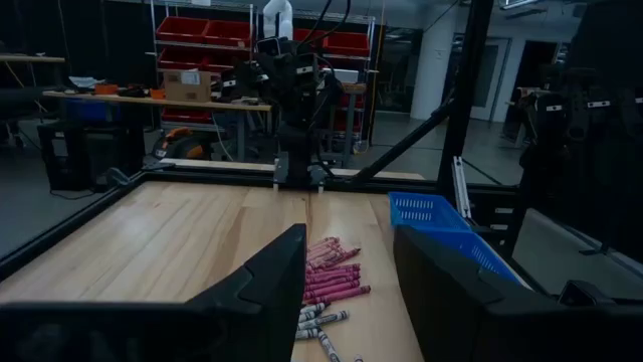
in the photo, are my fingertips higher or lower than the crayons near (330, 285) higher
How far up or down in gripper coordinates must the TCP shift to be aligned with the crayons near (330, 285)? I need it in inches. 8.8 down
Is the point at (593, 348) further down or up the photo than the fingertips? down
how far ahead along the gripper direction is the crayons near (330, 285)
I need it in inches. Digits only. 10.7
